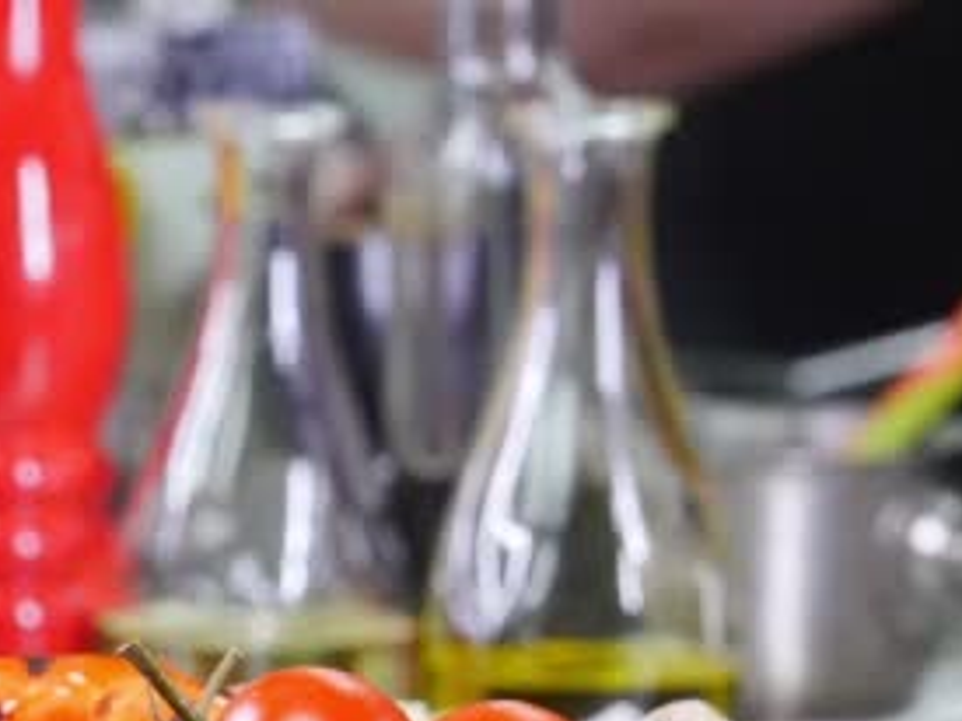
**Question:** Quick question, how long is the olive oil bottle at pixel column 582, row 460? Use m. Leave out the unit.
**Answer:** 0.15

